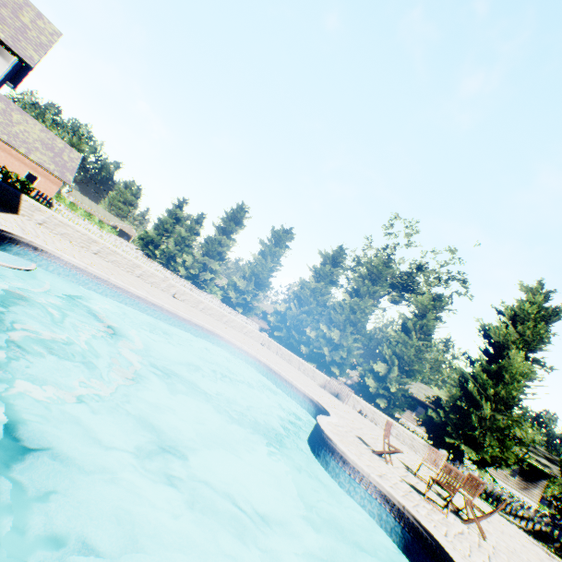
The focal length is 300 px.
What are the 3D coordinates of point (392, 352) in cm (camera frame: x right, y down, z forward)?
(828, 536, 2186)

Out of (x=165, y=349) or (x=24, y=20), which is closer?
(x=165, y=349)

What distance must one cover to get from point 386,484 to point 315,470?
6.00 ft

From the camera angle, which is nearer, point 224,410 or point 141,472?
point 141,472

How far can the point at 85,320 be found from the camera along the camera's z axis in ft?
35.4

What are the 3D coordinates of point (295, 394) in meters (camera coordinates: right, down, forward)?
(0.70, 5.37, 13.89)

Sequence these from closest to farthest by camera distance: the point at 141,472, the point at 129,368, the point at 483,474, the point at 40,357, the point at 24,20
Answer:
the point at 141,472 < the point at 40,357 < the point at 129,368 < the point at 483,474 < the point at 24,20

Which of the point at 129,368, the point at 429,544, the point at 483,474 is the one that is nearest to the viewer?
the point at 429,544

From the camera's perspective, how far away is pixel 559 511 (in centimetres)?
1645

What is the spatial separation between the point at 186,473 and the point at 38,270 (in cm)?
773

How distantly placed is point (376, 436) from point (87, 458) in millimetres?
11896

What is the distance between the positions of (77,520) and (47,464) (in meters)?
1.23

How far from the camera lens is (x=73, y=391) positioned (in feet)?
23.8

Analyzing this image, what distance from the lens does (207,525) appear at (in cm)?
608

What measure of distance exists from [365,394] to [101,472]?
63.1 ft

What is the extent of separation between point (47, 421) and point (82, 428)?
719 mm

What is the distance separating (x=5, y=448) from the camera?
501cm

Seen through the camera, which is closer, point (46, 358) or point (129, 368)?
point (46, 358)

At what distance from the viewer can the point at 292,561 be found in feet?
21.5

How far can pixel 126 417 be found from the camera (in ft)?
26.3

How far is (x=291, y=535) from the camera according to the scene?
7.13m

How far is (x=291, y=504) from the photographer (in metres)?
7.65

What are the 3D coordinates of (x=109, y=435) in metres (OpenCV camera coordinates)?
(-4.05, 3.65, 6.92)
